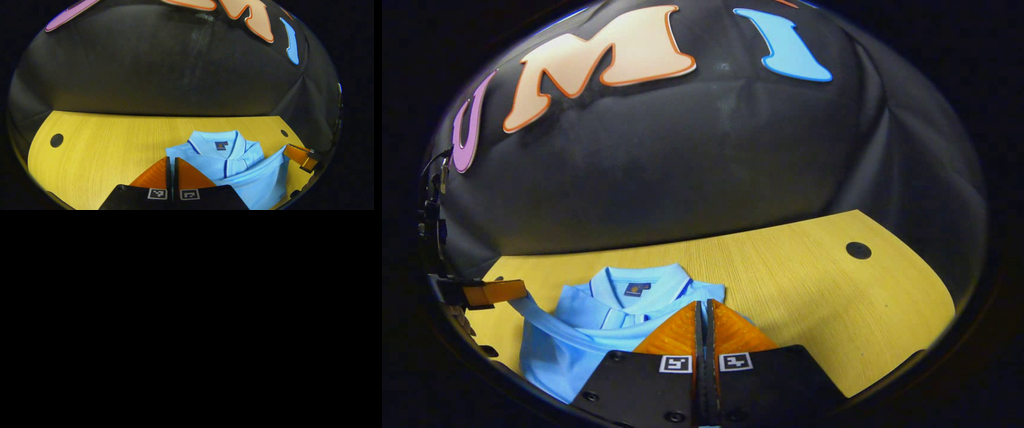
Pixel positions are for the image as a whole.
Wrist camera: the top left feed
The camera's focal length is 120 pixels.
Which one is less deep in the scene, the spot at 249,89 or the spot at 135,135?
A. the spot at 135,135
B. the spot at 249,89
A.
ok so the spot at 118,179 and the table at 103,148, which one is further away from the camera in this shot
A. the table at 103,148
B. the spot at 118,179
A.
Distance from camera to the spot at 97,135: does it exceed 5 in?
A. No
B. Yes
B.
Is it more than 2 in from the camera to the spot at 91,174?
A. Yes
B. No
A.
